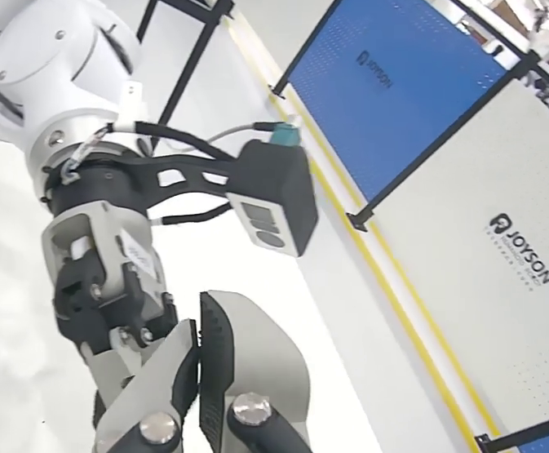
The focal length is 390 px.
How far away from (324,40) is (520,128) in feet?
3.012

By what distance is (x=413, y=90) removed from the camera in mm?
1721

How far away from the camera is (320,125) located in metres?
1.943

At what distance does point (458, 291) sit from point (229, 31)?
1.714 m

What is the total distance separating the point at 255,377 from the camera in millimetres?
87

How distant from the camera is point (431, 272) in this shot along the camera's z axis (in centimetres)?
161.8

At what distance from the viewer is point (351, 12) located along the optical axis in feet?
6.189

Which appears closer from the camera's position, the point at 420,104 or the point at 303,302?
the point at 303,302

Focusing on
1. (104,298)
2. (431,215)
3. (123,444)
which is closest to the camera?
(123,444)

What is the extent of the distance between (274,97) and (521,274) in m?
1.276

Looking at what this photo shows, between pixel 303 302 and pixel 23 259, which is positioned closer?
pixel 23 259

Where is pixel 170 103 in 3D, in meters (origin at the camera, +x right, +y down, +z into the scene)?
(-0.198, -0.245, 0.800)

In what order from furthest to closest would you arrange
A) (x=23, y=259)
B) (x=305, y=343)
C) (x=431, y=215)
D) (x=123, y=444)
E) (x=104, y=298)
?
1. (x=431, y=215)
2. (x=305, y=343)
3. (x=23, y=259)
4. (x=104, y=298)
5. (x=123, y=444)

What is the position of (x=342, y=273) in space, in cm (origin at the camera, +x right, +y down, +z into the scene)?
(25.9, 16.9, 152.1)

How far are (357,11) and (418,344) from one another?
1.415 m

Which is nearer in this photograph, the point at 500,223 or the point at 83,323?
the point at 83,323

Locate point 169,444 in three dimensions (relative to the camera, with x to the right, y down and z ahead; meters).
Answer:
(-0.020, 0.042, 0.072)

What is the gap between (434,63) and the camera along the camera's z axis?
1.686 meters

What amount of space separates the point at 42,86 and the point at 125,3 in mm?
1894

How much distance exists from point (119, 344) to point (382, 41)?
6.202 ft

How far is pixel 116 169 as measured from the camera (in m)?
0.224

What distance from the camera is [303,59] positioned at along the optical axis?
2002 mm

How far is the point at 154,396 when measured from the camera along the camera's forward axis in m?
0.086
